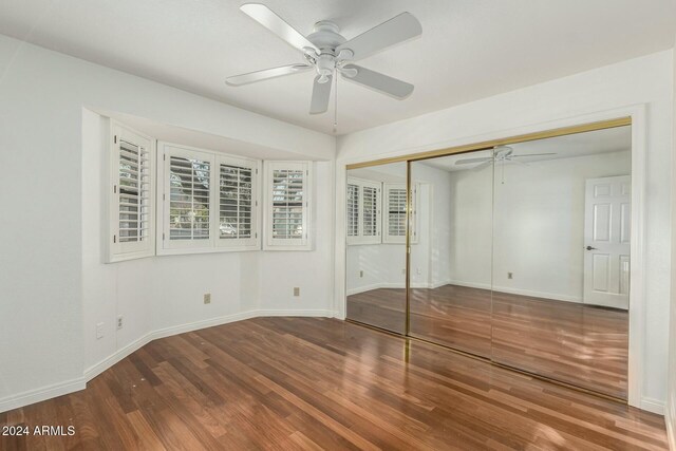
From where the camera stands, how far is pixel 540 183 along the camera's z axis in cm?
289

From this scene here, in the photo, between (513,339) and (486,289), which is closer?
(513,339)

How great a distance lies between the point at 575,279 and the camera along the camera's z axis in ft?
8.84

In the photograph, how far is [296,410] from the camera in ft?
6.98

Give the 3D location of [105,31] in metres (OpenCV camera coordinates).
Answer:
(-1.52, -1.26, 2.02)

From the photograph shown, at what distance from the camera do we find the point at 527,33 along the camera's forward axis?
78.2 inches

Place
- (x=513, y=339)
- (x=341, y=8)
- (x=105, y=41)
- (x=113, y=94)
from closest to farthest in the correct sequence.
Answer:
(x=341, y=8) → (x=105, y=41) → (x=113, y=94) → (x=513, y=339)

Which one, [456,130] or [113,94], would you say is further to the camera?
[456,130]

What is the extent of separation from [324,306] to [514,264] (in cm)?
244

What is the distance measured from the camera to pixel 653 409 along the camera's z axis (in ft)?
7.00

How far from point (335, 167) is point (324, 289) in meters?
1.73

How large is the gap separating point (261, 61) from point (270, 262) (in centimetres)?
264

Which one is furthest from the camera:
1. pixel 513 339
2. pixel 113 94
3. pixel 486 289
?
pixel 486 289

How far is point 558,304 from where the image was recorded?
281 cm

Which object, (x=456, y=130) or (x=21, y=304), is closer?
(x=21, y=304)

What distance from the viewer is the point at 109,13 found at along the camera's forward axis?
1845 millimetres

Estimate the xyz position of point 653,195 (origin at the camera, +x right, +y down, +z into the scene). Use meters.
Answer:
(2.19, -0.21, 2.15)

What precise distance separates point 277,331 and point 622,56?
3.98 metres

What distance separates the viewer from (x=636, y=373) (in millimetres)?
2203

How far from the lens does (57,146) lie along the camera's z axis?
2.28m

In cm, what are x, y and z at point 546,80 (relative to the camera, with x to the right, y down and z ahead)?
(177, -122, 262)

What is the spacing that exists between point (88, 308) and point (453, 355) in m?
3.27

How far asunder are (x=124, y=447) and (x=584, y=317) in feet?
11.3
